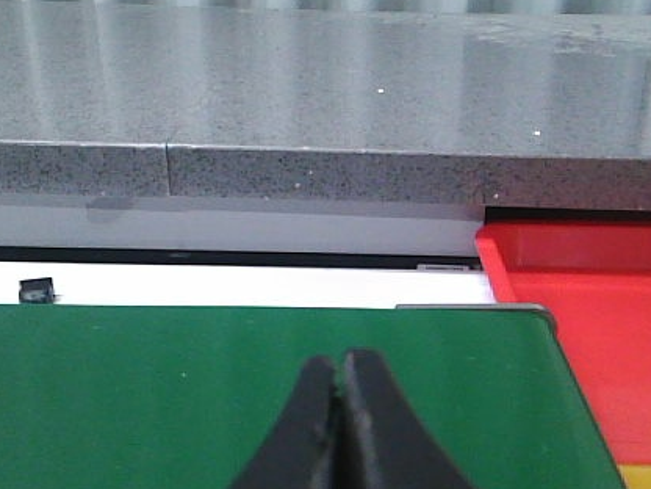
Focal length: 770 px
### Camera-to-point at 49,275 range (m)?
approx. 0.555 meters

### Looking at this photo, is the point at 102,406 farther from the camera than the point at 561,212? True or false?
false

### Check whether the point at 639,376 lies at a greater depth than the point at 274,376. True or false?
true

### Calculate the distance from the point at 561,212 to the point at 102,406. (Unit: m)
approx. 0.355 meters

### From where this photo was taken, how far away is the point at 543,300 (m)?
approx. 0.522 meters

